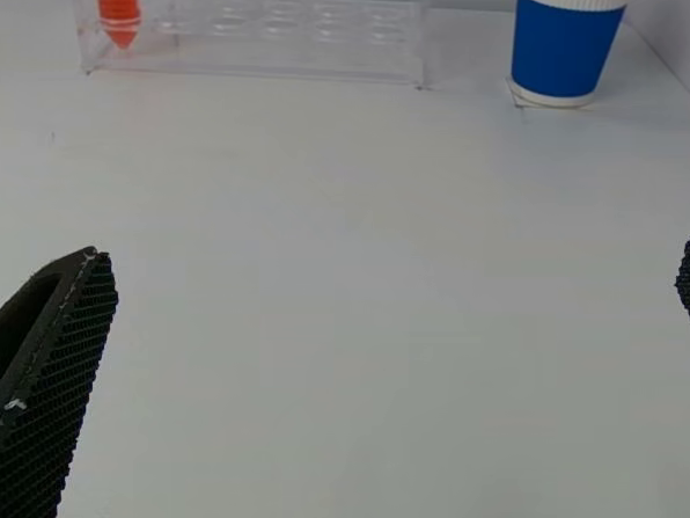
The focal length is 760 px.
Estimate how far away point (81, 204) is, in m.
0.39
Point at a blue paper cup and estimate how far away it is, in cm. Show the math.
Pixel: (572, 4)
Endpoints: (516, 19), (617, 27)
Span in the image = √((617 - 516)² + (27 - 19)²) = 101 px
True span ≈ 6.3 cm
Depth = focal length × true span / span in the image = 760 × 6.3 / 101 = 47.4 cm
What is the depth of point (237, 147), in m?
0.44
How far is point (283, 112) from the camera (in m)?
0.48
